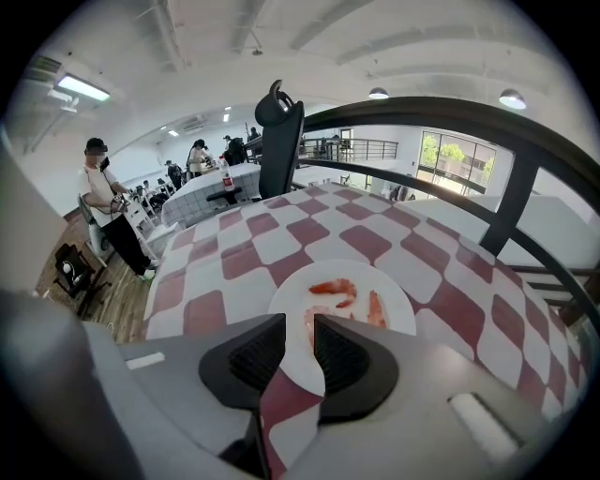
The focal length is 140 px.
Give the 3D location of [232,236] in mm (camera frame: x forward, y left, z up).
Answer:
(286, 143, 14)

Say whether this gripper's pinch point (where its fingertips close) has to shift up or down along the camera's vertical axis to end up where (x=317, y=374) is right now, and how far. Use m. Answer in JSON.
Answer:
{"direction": "down", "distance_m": 0.058}

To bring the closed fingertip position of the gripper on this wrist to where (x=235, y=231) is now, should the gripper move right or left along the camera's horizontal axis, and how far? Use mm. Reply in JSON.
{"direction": "left", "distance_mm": 138}

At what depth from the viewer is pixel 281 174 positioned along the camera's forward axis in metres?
0.56

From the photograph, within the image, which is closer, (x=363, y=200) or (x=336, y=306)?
(x=336, y=306)

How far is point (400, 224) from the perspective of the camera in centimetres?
25.5

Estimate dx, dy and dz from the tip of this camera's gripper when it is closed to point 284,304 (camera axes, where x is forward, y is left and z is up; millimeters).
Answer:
(45, 10, -15)

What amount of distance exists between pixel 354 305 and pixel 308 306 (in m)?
0.05

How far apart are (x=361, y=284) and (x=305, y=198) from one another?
31.6 cm

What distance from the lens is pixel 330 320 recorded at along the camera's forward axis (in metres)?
0.09

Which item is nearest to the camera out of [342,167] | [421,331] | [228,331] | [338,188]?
[228,331]

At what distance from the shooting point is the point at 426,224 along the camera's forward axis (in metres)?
0.25

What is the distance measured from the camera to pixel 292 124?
0.43m

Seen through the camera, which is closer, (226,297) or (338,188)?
(226,297)

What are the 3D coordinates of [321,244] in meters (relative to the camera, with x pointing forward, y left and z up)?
(0.239, -0.036, -0.001)

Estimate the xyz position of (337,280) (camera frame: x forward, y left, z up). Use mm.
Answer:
(169, -47, -46)

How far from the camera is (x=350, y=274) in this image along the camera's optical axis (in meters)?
0.17

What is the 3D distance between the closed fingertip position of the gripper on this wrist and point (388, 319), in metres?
0.10

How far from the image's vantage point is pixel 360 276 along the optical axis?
16.7 centimetres

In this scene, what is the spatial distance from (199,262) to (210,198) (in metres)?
0.77

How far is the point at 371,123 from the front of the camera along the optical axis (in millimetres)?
338

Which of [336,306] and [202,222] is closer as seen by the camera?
[336,306]

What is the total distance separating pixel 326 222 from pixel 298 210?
0.299 ft

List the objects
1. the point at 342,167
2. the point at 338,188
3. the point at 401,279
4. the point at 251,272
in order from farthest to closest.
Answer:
the point at 342,167 → the point at 338,188 → the point at 251,272 → the point at 401,279

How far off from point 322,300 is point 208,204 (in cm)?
104.0

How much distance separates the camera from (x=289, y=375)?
0.09 metres

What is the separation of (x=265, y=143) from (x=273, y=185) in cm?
29.0
